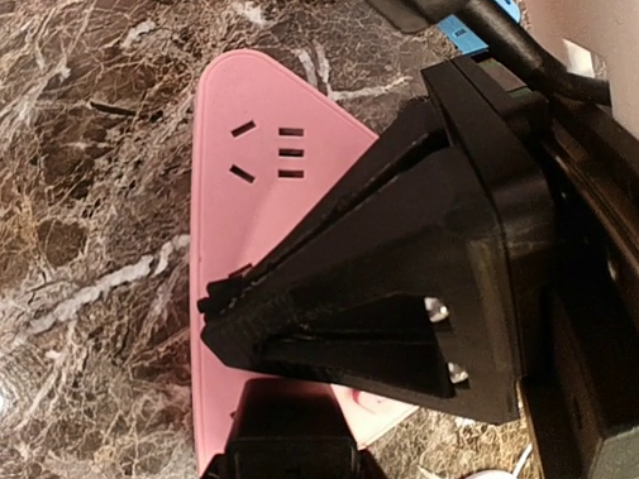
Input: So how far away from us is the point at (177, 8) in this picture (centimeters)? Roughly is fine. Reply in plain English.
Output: From the viewpoint of this photo, the point at (177, 8) is 14 centimeters away.
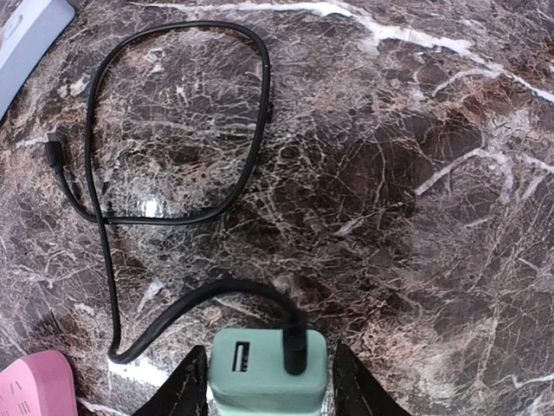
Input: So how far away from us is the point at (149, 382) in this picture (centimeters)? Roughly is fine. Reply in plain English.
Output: From the viewpoint of this photo, the point at (149, 382) is 13 centimeters away.
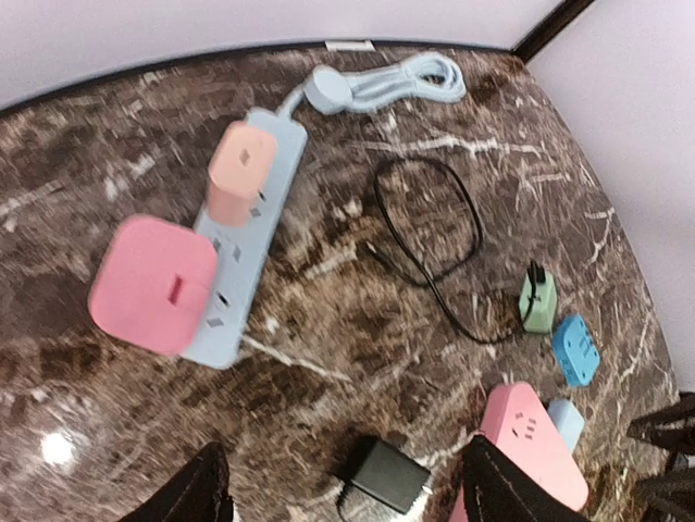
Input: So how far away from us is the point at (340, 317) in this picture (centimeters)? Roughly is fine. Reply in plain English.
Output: From the viewpoint of this photo, the point at (340, 317) is 25 centimeters away.
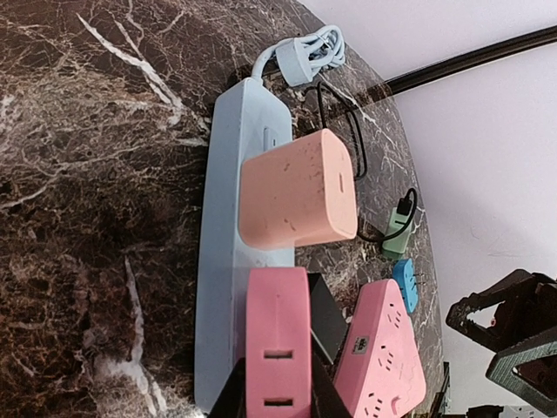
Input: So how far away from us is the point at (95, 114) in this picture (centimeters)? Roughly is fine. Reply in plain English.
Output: From the viewpoint of this photo, the point at (95, 114) is 11 centimeters away.
